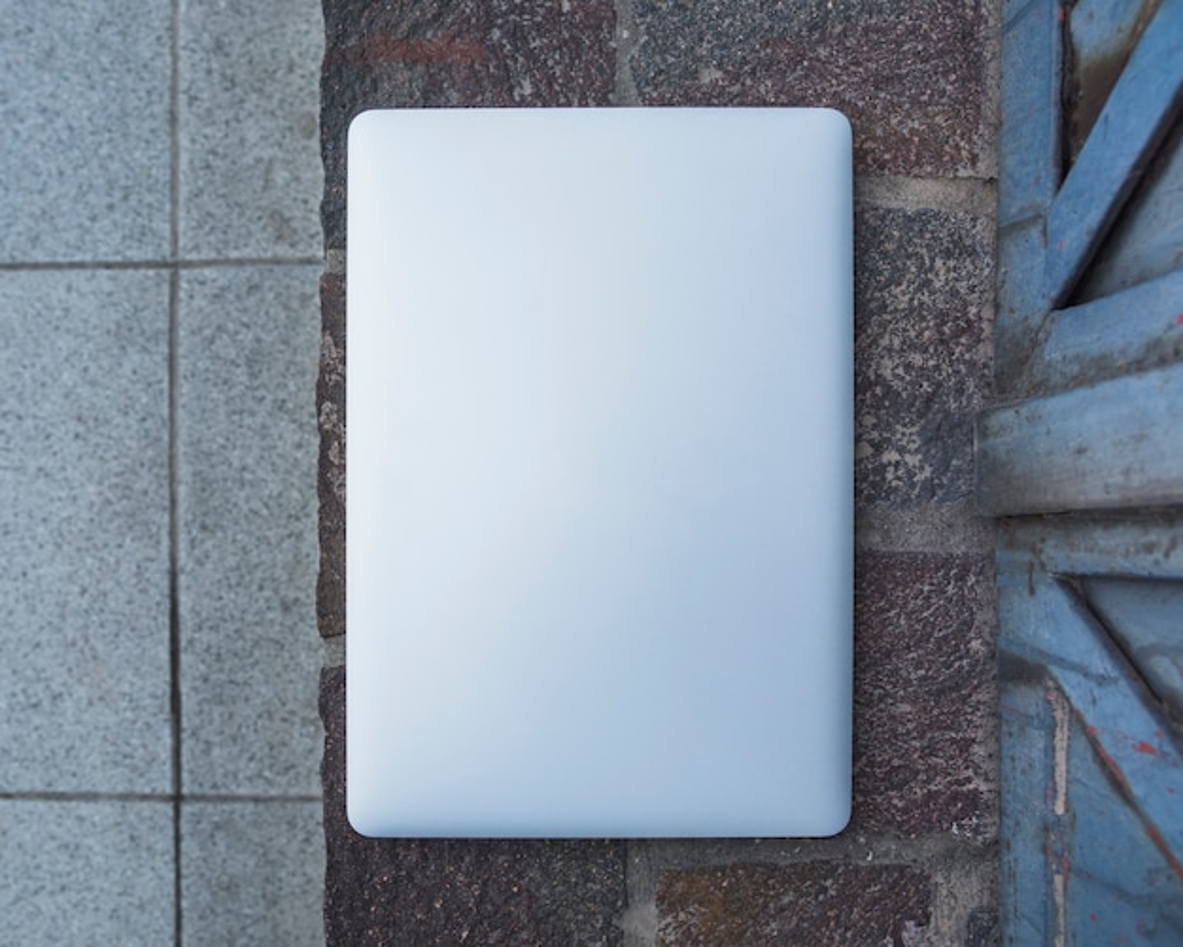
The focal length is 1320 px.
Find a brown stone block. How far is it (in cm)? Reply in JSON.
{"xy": [331, 460], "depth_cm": 69.3}
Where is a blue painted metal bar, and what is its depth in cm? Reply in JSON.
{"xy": [1106, 705], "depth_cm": 58.7}
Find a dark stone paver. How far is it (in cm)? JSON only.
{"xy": [919, 352], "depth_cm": 67.3}
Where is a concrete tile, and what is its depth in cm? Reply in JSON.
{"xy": [250, 528], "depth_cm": 85.1}
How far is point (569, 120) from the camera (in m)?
0.629
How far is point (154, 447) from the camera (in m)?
0.851
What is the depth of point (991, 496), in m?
0.653
